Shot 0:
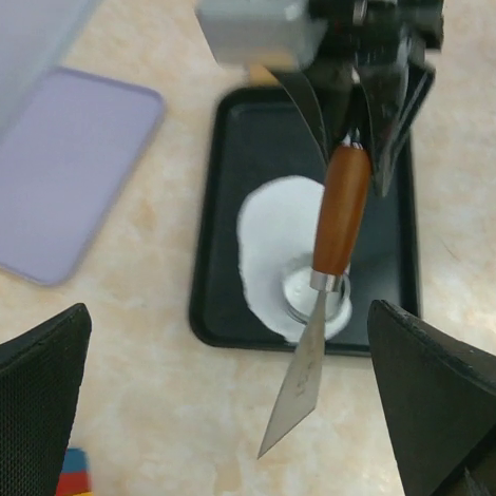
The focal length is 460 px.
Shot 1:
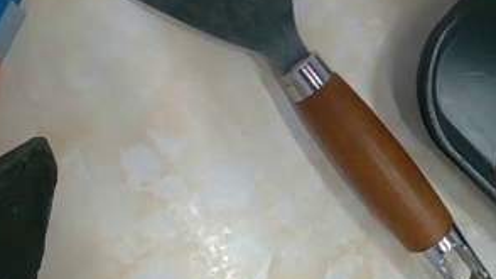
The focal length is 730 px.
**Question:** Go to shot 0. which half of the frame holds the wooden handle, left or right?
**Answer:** Right.

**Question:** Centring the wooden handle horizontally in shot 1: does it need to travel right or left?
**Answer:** Left.

